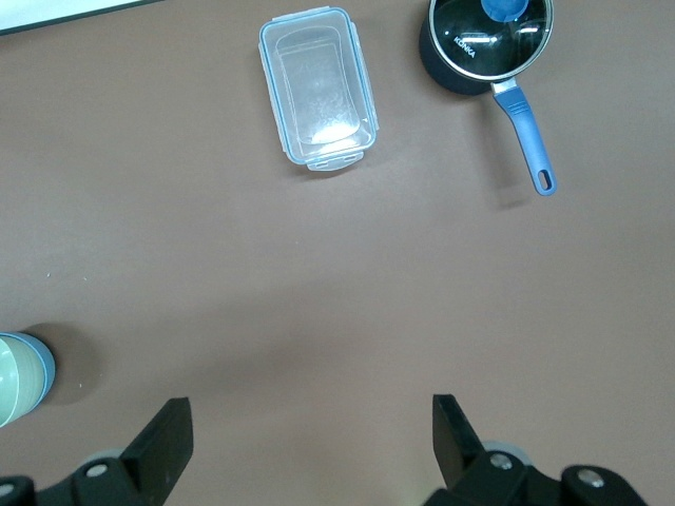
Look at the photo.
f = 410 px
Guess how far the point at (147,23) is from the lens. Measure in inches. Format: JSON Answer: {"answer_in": 24.2}
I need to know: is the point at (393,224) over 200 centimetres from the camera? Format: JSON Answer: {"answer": false}
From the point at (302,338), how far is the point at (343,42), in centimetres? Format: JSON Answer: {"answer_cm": 45.4}
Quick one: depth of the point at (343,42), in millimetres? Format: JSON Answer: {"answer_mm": 583}
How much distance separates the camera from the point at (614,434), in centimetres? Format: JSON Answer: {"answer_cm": 69.4}
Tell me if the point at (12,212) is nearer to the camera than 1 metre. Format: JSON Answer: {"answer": true}
